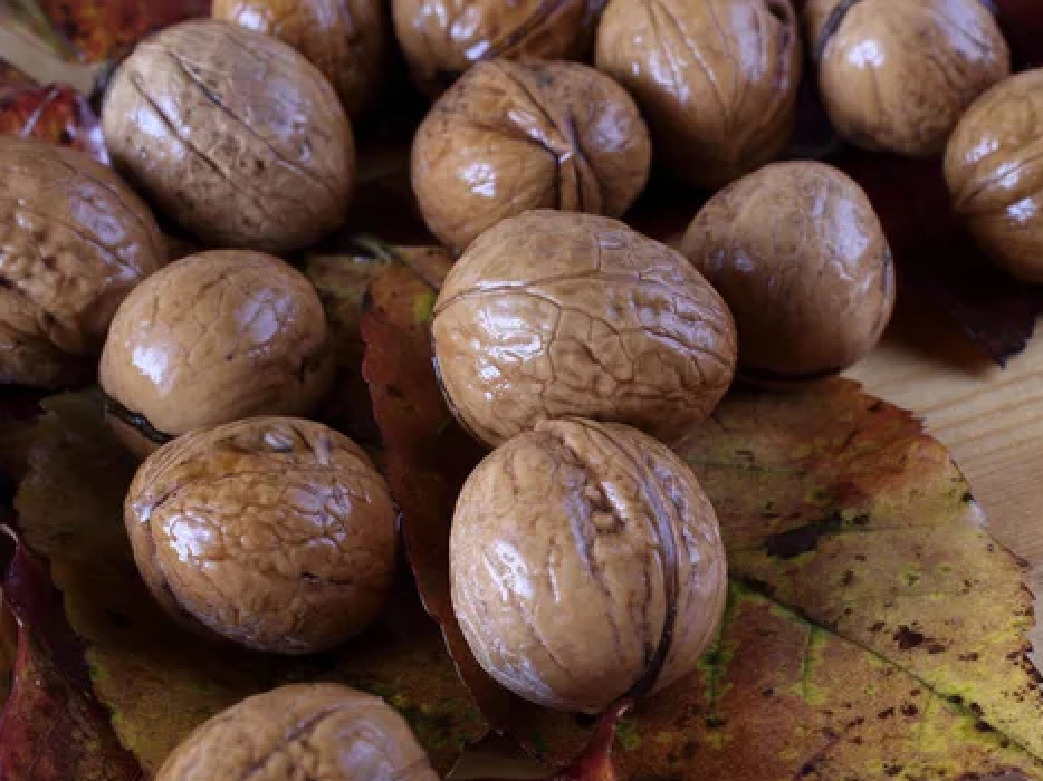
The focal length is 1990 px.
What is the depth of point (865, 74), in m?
0.33
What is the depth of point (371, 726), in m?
0.24
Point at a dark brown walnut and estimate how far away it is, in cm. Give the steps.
Pixel: (579, 331)
Edges: (434, 315), (733, 344)
Apparent size = √((733 − 434)² + (344 − 315)²) = 300 px
Physical size ≈ 4.1 cm
Depth = focal length × physical size ÷ apparent size = 1990 × 4.1 ÷ 300 = 27.2 cm
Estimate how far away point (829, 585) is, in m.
0.27
